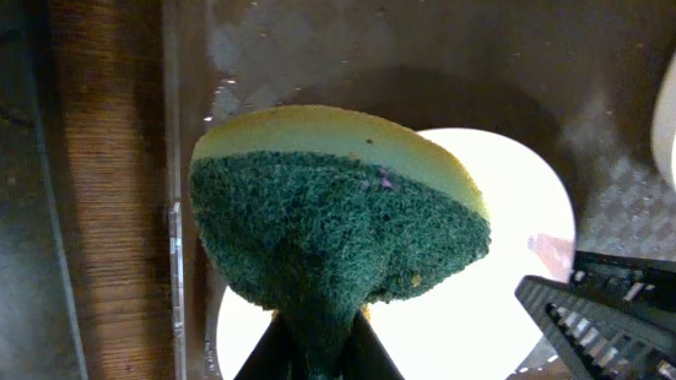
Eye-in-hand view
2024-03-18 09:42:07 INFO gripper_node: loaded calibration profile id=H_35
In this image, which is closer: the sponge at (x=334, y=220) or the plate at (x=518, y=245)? sponge
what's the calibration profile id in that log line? H_35
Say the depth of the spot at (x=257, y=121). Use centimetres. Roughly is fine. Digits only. 9
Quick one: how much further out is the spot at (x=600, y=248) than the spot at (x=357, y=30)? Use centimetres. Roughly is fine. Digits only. 10
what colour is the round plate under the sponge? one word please white
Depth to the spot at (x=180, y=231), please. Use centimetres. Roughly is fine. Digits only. 17
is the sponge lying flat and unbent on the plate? no, it's pinched and bent
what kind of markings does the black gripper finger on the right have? it has a row of ridges along it.
